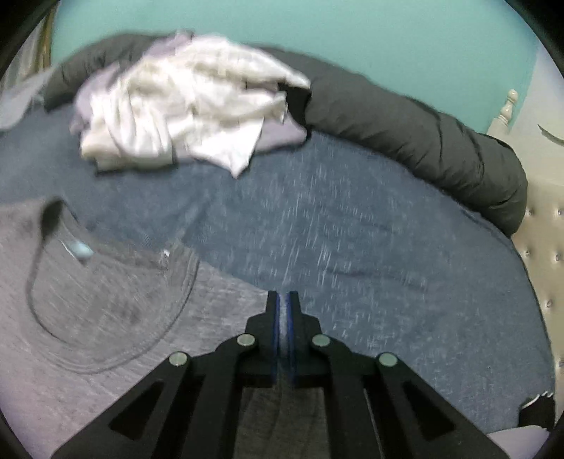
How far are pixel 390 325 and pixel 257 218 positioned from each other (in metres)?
0.168

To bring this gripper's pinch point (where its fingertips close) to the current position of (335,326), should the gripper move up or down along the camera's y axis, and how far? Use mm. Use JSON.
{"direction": "down", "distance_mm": 32}

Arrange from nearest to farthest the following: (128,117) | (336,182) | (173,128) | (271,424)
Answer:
1. (271,424)
2. (128,117)
3. (173,128)
4. (336,182)

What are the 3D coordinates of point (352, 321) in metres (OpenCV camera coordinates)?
(0.060, 0.068, 0.168)

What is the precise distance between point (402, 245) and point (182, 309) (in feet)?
0.841

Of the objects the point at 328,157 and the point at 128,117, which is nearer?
the point at 128,117

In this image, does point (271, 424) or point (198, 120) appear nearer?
point (271, 424)

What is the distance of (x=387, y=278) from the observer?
8.24 inches

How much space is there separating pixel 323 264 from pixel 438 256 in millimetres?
201

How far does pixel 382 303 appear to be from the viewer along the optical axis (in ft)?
0.615

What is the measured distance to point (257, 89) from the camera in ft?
1.150

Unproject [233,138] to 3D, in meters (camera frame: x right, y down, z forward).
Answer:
(-0.071, -0.153, 0.292)

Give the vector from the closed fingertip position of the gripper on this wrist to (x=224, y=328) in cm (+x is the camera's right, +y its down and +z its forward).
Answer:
(-4.1, 2.4, 1.1)

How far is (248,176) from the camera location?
0.874ft

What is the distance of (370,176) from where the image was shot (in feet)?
1.165

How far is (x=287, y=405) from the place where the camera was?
11.3 cm

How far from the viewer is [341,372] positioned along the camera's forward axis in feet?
0.206

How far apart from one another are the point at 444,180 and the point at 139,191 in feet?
1.954

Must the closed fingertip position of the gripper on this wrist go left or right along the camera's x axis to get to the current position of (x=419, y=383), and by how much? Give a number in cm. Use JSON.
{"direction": "right", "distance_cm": 4.6}

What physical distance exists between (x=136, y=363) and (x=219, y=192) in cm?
19.1

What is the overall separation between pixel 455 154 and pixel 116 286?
64.2 cm

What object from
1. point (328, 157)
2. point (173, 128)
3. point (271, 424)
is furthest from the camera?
point (328, 157)

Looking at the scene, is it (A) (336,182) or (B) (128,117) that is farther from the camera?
(A) (336,182)

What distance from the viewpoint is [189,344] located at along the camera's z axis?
0.125m

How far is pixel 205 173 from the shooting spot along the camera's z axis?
25.2 cm

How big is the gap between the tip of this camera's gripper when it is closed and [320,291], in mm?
62

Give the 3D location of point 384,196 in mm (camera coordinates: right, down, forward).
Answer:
(166, -72, 321)
